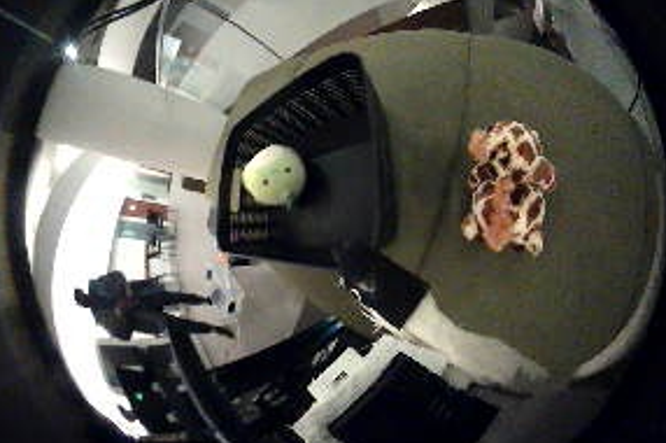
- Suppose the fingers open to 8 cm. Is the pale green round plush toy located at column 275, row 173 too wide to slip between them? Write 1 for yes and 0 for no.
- 1
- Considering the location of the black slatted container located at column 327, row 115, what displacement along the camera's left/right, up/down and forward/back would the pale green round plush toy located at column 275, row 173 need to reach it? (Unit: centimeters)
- Right: 8.7 cm, up: 13.9 cm, forward: 4.7 cm
